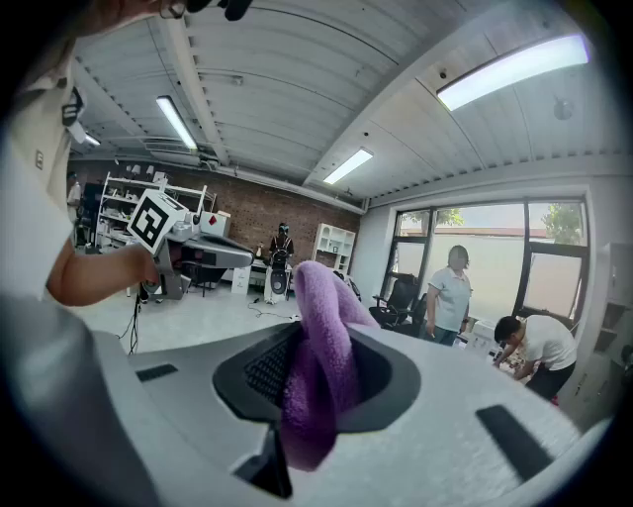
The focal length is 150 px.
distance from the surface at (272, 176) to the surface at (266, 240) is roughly 1.7 metres
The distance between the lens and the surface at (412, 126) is 1.3 metres.
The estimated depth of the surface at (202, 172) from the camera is 2.9 metres.
